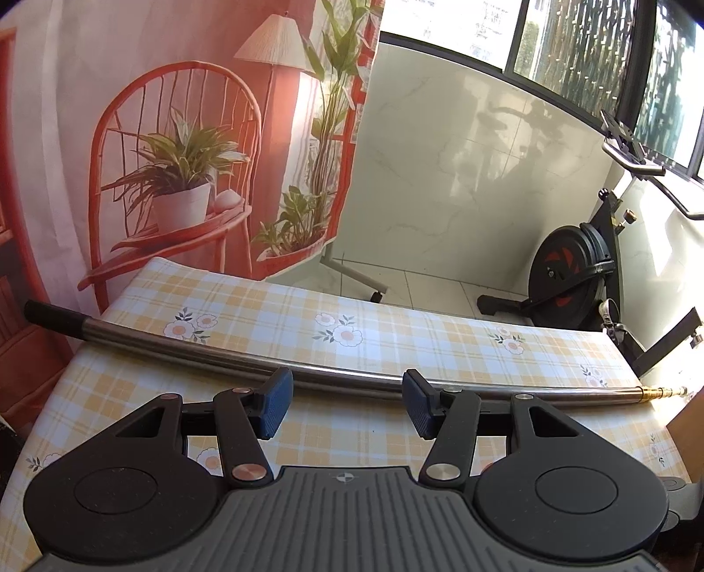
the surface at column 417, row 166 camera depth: 126.6 centimeters
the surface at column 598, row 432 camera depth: 34.3 centimeters
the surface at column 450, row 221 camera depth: 141.2 centimeters
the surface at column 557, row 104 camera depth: 106.3 centimeters
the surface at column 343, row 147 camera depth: 102.8 centimeters
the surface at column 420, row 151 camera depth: 122.9 centimeters
